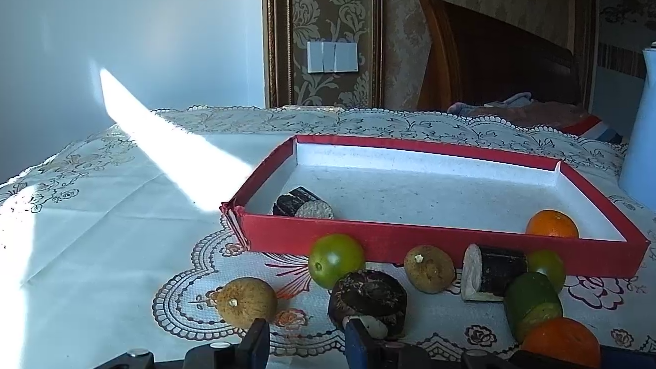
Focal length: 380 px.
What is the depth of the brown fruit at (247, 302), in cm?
19.0
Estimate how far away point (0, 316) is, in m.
0.18
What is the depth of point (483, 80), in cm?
125.0
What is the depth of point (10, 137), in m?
0.65
